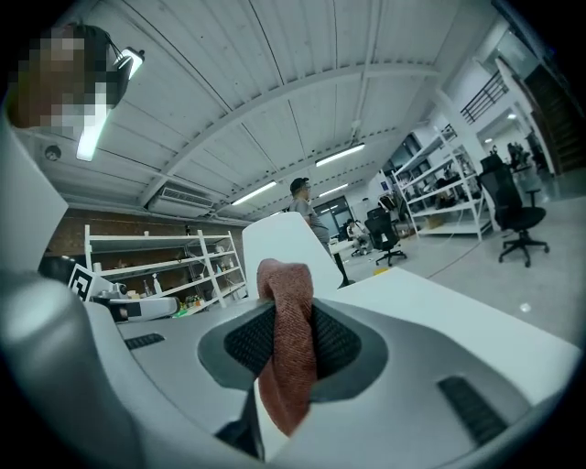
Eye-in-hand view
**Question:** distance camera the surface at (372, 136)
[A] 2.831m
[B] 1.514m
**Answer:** [A] 2.831m

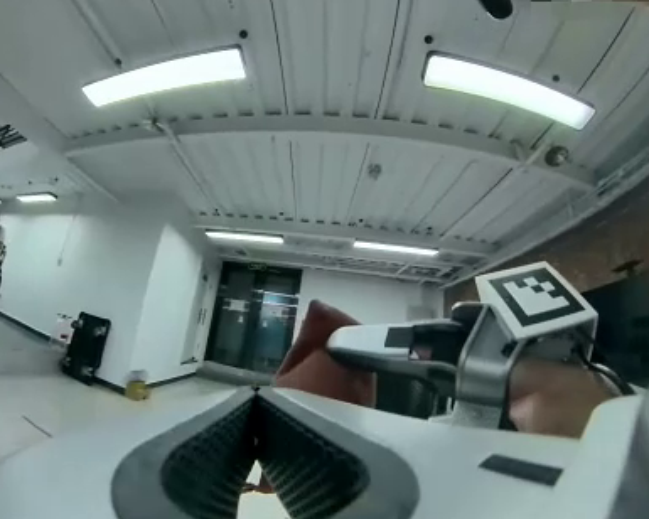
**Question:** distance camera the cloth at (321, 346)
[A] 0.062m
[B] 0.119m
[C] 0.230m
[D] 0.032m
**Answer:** [C] 0.230m

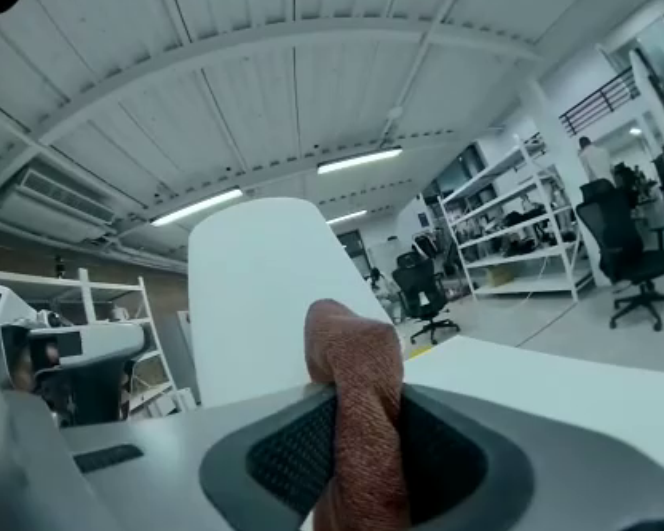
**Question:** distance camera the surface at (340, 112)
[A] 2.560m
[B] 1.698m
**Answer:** [A] 2.560m

